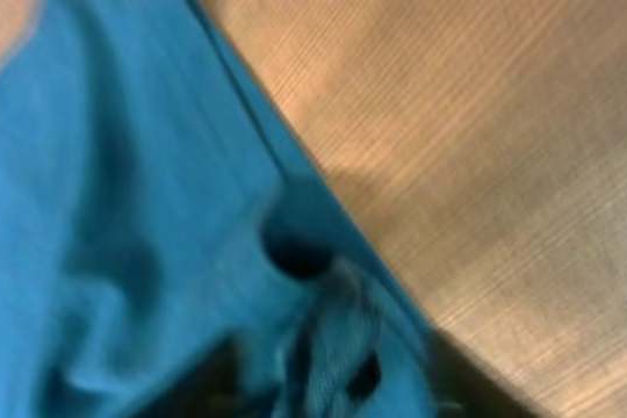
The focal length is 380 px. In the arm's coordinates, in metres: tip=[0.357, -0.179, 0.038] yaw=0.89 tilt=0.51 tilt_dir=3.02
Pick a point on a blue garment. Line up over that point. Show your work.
Blue garment: pixel (150, 189)
Spot straight below the gripper: (377, 301)
Error right in the image ~ -0.108 m
Error up in the image ~ 0.043 m
Image right, in the arm's axes = (cos(yaw), sin(yaw)) = (cos(0.89), sin(0.89)) = (0.629, 0.777)
Image up, in the arm's axes = (-sin(yaw), cos(yaw)) = (-0.777, 0.629)
Move = error right * image right + error up * image up = -0.108 * (0.629, 0.777) + 0.043 * (-0.777, 0.629) = (-0.101, -0.057) m
Target = tip + move = (0.357, -0.179) + (-0.101, -0.057) = (0.256, -0.236) m
Distance to move = sqrt((-0.101)**2 + (-0.057)**2) = 0.116 m
Already lined up (within 0.02 m)? 0.116 >= 0.02, so no
